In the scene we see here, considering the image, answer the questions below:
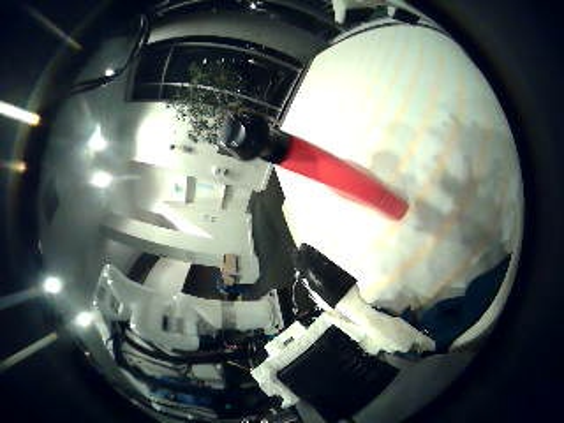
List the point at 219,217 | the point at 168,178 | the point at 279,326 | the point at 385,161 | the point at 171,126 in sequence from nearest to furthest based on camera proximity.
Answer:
the point at 385,161
the point at 279,326
the point at 171,126
the point at 168,178
the point at 219,217

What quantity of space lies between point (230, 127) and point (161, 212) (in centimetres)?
502.7

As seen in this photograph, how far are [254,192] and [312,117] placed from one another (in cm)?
360.2

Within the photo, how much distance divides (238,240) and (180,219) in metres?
2.147

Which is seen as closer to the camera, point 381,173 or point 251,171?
point 381,173

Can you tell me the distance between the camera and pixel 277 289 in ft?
1.240

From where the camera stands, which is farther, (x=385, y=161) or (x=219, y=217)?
(x=219, y=217)

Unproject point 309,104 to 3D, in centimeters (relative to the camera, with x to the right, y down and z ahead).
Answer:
(15.2, -55.5, 59.5)

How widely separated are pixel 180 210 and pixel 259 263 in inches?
118.05

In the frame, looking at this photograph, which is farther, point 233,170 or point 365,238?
point 233,170

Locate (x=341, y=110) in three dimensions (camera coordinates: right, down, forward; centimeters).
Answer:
(20.4, -33.2, 36.3)

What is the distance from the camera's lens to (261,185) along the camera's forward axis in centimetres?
353.9

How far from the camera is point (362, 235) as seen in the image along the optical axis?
0.794 feet

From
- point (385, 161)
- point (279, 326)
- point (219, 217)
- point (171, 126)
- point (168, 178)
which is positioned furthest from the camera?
point (219, 217)

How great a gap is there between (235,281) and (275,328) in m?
2.607

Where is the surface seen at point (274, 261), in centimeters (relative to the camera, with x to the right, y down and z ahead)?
(-11.9, 91.4, 213.9)

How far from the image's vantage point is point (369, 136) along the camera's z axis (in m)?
0.258

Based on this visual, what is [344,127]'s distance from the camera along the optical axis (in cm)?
34.0

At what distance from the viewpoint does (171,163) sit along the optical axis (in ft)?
8.422

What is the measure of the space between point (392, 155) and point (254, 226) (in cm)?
367.0

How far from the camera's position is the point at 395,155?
0.196 meters

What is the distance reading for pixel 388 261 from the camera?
17.8 cm

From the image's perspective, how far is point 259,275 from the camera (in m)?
2.606
